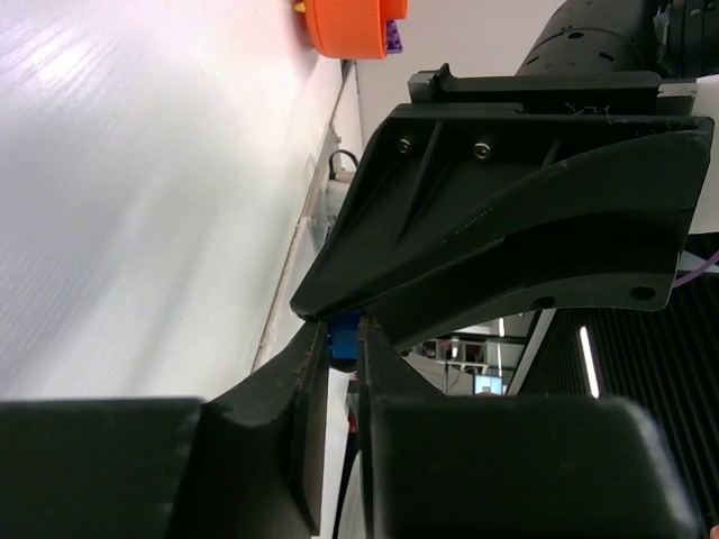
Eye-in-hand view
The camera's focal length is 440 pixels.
Distance of the point at (325, 44) from the lens? -> 51.0 centimetres.
Which is farther out, the point at (282, 257) or the point at (537, 122)? -> The point at (282, 257).
Looking at this photo, is the point at (379, 329) or the point at (517, 47) farther from where the picture was taken? -> The point at (517, 47).
